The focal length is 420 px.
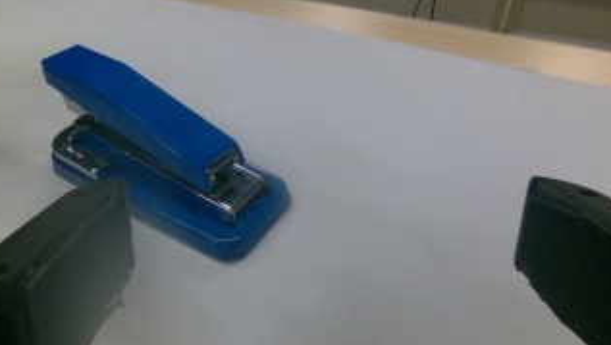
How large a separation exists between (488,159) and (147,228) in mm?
176

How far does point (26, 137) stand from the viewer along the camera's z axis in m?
0.248

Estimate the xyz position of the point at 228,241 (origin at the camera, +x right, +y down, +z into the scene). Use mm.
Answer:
(-32, 29, 175)

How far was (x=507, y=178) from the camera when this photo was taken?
212 mm

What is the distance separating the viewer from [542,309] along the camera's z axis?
16.1 centimetres

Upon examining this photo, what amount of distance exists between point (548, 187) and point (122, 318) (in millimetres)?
151

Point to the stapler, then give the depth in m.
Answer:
[162, 153], 0.180 m

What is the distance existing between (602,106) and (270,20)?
25.3cm

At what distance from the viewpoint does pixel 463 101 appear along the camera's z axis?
0.866ft

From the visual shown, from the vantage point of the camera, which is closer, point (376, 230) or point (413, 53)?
point (376, 230)

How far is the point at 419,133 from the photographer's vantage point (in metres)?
0.241

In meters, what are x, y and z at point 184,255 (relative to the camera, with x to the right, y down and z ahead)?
(-0.053, 0.036, 0.182)

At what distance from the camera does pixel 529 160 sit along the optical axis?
22.1 centimetres

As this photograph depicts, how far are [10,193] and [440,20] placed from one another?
1379 mm

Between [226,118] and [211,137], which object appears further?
[226,118]

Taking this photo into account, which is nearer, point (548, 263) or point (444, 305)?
point (548, 263)

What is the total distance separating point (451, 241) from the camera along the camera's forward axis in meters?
0.185

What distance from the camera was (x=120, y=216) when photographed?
0.085m
